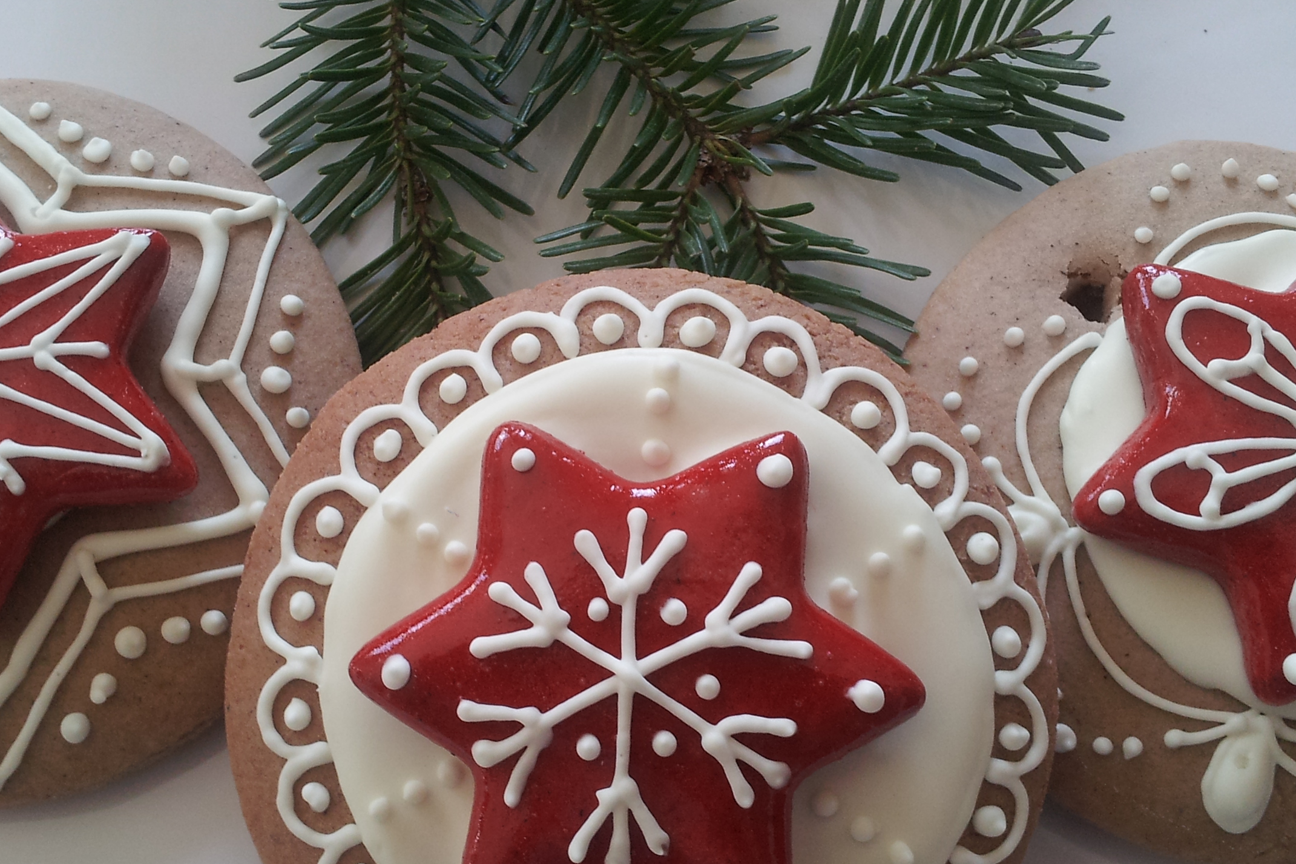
The range from the camera to the glossy red icing star located at column 635, row 679 is 6.5 in.
The true length of the white icing teardrop shape located at column 1241, row 774, not its pixel size, is 0.6 in.
Of the round gingerbread cookie located at column 637, row 692 and the white icing teardrop shape located at column 1241, row 774, the one with the larger depth is the white icing teardrop shape.
Straight-line distance, the white icing teardrop shape located at column 1241, row 774 to the glossy red icing star located at column 635, row 679: 3.1 in.
